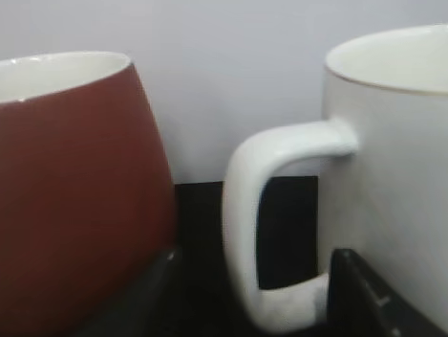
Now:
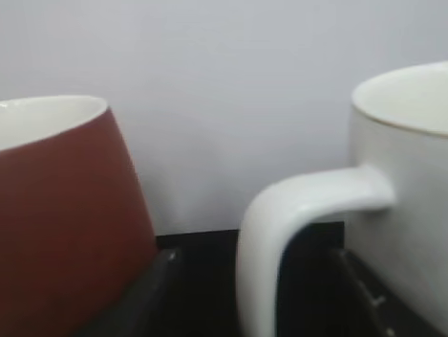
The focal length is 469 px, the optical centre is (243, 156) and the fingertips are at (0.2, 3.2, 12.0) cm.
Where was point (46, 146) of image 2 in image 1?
[77, 94]
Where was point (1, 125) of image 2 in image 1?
[36, 76]
